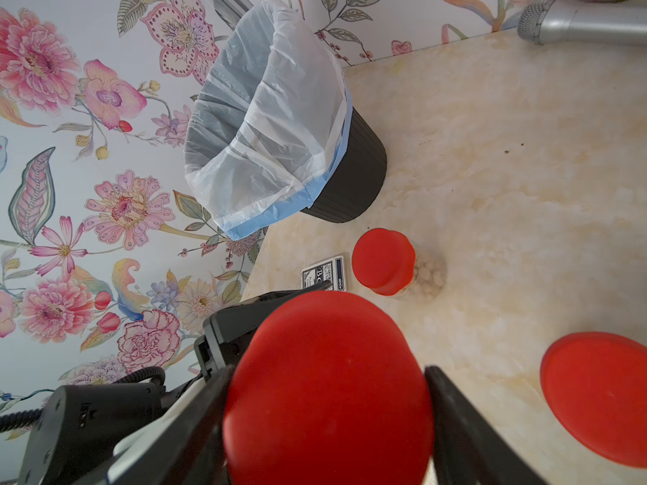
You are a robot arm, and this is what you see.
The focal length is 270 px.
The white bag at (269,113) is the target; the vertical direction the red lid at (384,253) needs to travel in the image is up.
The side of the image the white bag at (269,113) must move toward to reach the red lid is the right.
